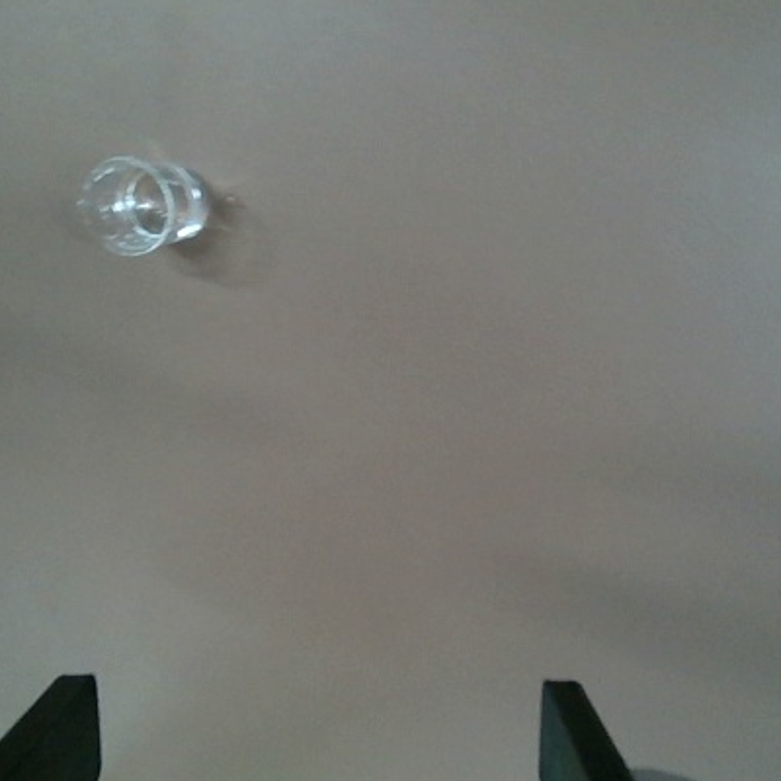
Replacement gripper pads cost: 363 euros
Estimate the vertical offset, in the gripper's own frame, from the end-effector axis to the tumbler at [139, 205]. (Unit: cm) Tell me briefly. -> Should be 15.2 centimeters up.
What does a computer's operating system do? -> It manages the computer's hardware and lets other programs run on it.
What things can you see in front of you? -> I can see a small clear cup on a plain greyish-brown surface, along with my two dark gripper fingers.
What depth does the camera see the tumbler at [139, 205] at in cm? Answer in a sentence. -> It's about 43.7 centimeters away.
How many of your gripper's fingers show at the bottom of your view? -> Two of my gripper fingers show at the bottom.
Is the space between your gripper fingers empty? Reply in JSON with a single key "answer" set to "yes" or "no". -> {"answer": "yes"}
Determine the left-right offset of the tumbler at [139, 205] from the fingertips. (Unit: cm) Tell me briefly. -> Something like 12.4 centimeters to the left.
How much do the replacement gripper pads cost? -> 363 euros
